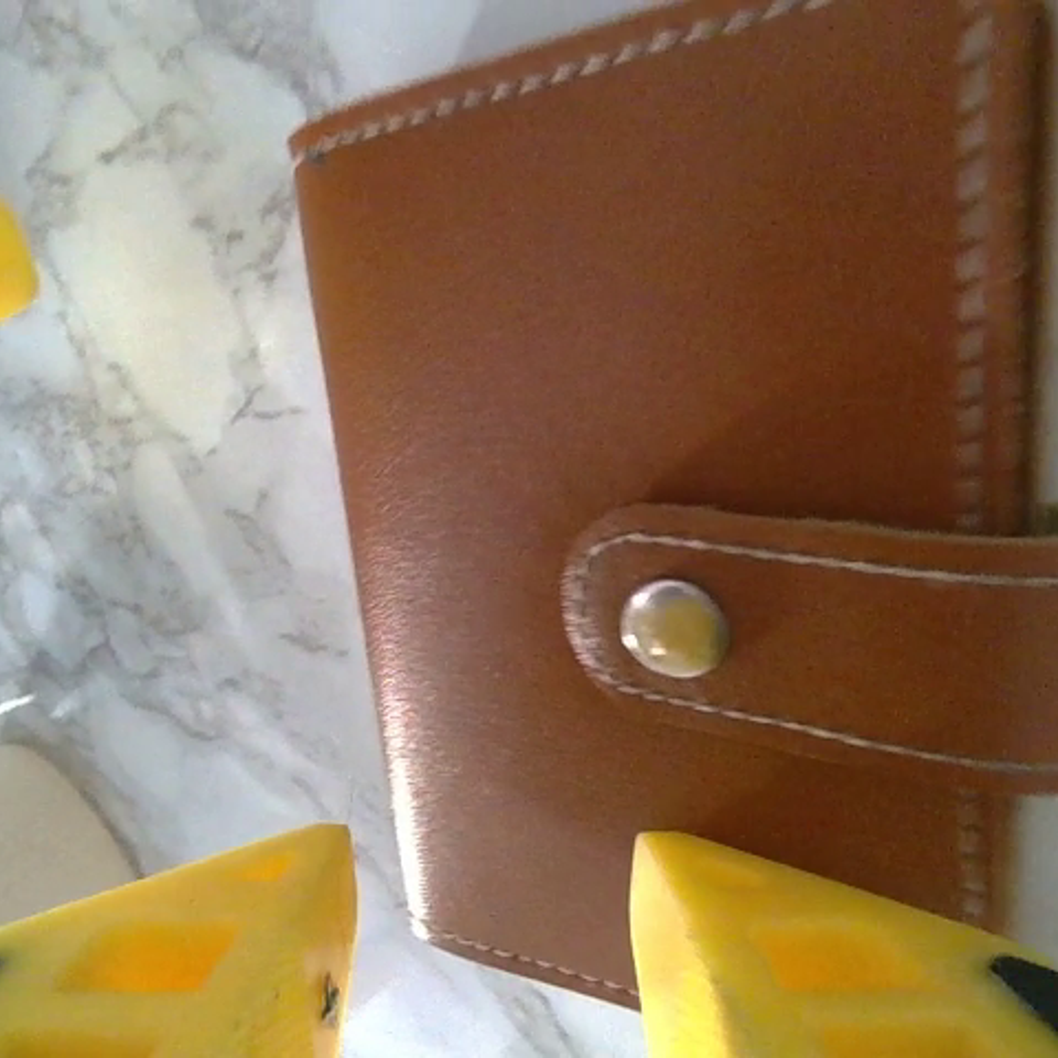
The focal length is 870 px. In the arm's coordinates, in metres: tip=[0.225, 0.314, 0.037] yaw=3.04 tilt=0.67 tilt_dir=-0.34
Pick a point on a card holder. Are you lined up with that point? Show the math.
Card holder: pixel (666, 422)
Where the gripper would land if lowered straight down: (538, 834)
Gap right in the picture ≈ 0.013 m
Gap up in the picture ≈ 0.049 m
Picture right, in the arm's axes = (cos(yaw), sin(yaw)) = (cos(3.04), sin(3.04)) = (-0.995, 0.101)
Picture up, in the arm's axes = (-sin(yaw), cos(yaw)) = (-0.101, -0.995)
Move = gap right × picture right + gap up × picture up = 0.013 × (-0.995, 0.101) + 0.049 × (-0.101, -0.995) = (-0.018, -0.047) m
Target = tip + move = (0.225, 0.314) + (-0.018, -0.047) = (0.207, 0.267) m
Length of the move = √((-0.018)² + (-0.047)²) = 0.050 m
Lined up (within 0.02 m)? 0.050 ≥ 0.02, so no
